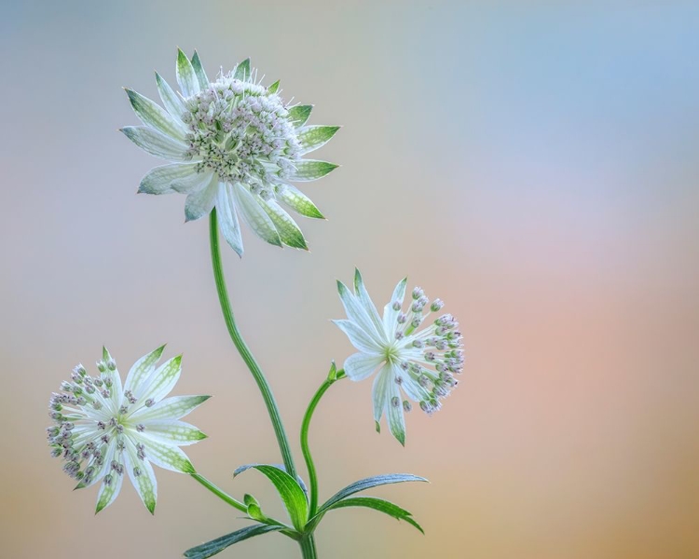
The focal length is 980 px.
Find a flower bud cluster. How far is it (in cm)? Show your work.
Position in the image: (430, 350)
Opposite edges: (418, 287), (438, 409)
Size in pixels = sqrt((438 - 418)**2 + (409 - 287)**2) = 124 px
True size ~ 1.8 cm
Distance = focal length * true size / size in pixels = 980 * 1.8 / 124 = 14.2 cm
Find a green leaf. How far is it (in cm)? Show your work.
Position in the image: (372, 505)
Opposite edges: (314, 516), (412, 515)
Size in pixels = sqrt((412 - 314)**2 + (516 - 515)**2) = 98 px
True size ~ 1.4 cm
Distance = focal length * true size / size in pixels = 980 * 1.4 / 98 = 14.0 cm
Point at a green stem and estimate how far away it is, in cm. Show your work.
Position in the image: (246, 351)
Opposite edges: (211, 213), (294, 478)
Size in pixels = sqrt((294 - 211)**2 + (478 - 213)**2) = 278 px
True size ~ 4.1 cm
Distance = focal length * true size / size in pixels = 980 * 4.1 / 278 = 14.5 cm
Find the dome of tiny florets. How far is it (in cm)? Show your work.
Position in the image: (241, 133)
Opposite edges: (196, 94), (289, 173)
Size in pixels = sqrt((289 - 196)**2 + (173 - 94)**2) = 122 px
True size ~ 1.7 cm
Distance = focal length * true size / size in pixels = 980 * 1.7 / 122 = 13.7 cm
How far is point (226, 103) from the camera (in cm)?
13.9
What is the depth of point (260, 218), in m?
0.143
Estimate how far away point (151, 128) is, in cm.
14.1
